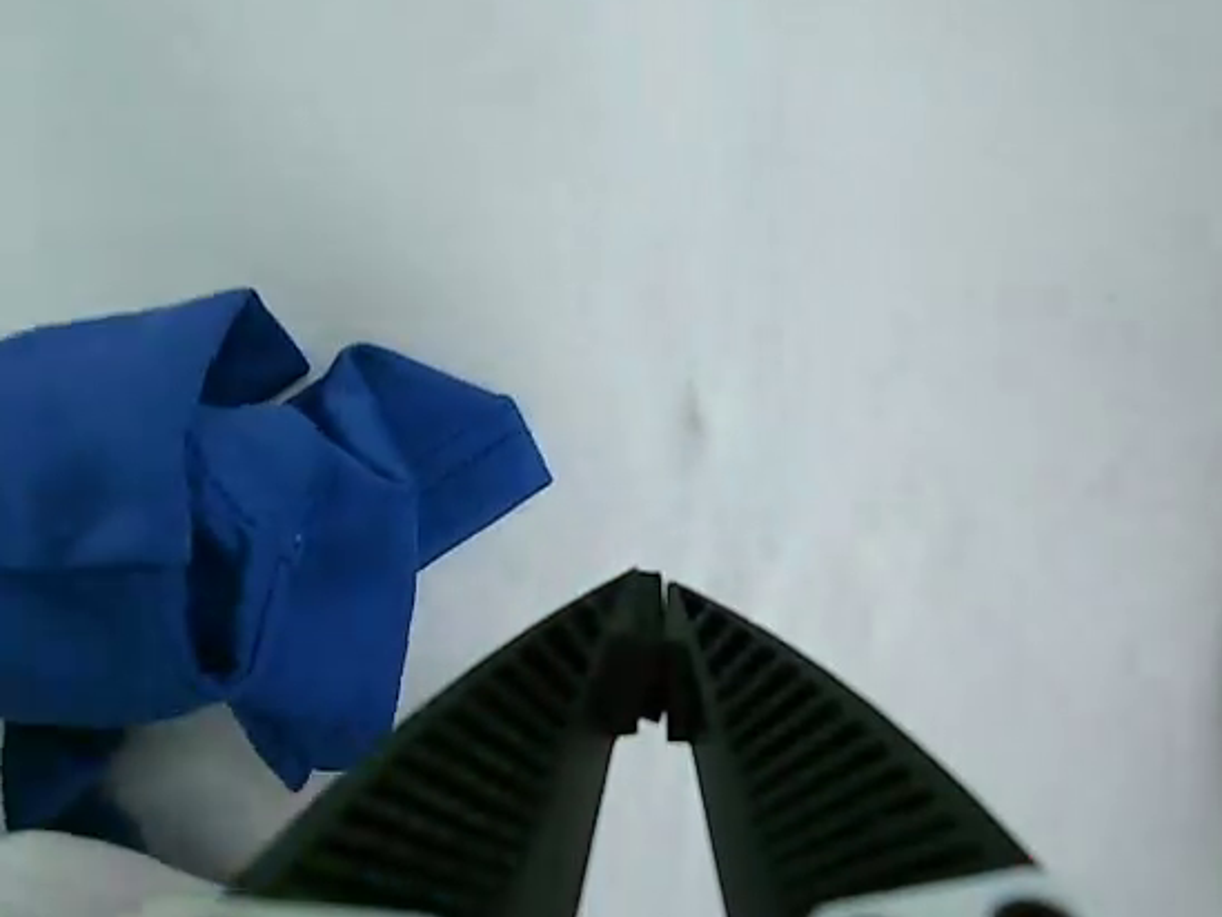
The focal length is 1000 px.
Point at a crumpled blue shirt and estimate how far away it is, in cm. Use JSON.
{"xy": [212, 521], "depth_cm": 16.4}
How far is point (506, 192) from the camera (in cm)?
21.0
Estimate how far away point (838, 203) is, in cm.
20.3
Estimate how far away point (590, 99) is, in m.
0.206
